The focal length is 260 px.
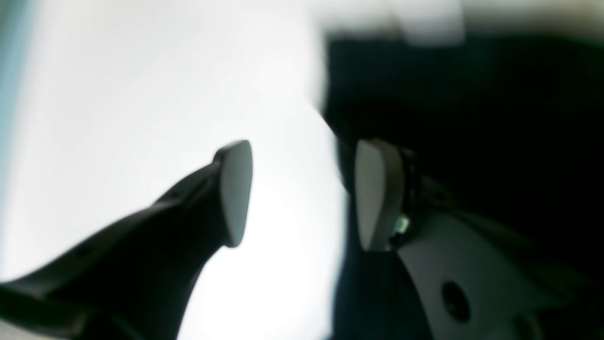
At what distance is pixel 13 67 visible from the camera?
0.933ft

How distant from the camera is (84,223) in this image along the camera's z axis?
23.8 cm

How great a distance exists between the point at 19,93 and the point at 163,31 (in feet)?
0.677

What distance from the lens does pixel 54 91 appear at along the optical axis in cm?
26.0

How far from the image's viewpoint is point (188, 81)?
8.39 inches

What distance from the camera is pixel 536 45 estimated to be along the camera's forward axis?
15.1 cm

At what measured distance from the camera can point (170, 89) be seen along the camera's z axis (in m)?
0.218

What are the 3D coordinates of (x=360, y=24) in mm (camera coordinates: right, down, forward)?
(37, -103, 177)

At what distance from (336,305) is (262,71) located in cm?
17.3

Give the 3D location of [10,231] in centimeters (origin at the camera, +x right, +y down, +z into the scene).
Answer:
(-32.5, 6.4, 27.3)

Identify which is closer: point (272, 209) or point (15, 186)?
point (272, 209)

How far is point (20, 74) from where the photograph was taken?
281mm

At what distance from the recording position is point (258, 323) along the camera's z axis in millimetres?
183

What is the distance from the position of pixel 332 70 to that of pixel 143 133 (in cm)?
17.1

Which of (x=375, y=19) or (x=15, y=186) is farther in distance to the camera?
(x=15, y=186)

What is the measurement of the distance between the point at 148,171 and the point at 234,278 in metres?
0.117

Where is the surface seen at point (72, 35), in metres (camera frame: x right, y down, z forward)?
(-0.243, -0.142, 0.260)

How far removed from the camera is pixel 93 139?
24.0 centimetres

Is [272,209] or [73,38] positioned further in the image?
[73,38]

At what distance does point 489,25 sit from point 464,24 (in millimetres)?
14

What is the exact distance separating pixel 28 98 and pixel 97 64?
4.19 inches
